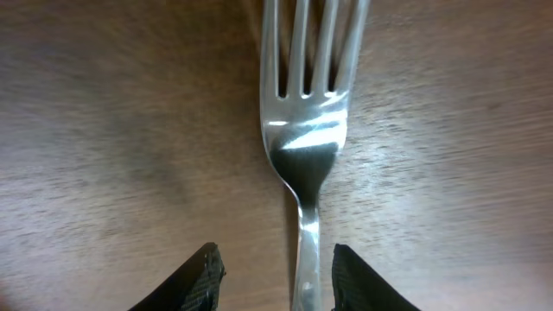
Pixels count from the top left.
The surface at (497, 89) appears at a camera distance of 8.7 cm.
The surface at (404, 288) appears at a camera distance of 15.5 cm.
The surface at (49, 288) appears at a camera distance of 13.0 cm.
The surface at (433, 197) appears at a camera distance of 11.4 cm.
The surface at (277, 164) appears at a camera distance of 9.2 cm.
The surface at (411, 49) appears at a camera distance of 7.8 cm.
